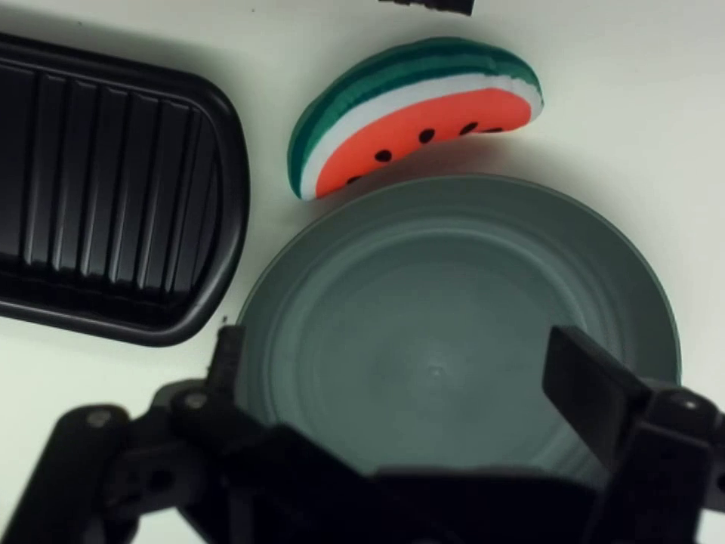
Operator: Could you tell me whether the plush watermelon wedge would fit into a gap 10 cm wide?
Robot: Yes.
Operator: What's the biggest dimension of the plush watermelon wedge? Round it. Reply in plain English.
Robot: Looks like 12 cm.
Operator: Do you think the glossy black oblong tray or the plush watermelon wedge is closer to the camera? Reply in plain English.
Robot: It's the plush watermelon wedge.
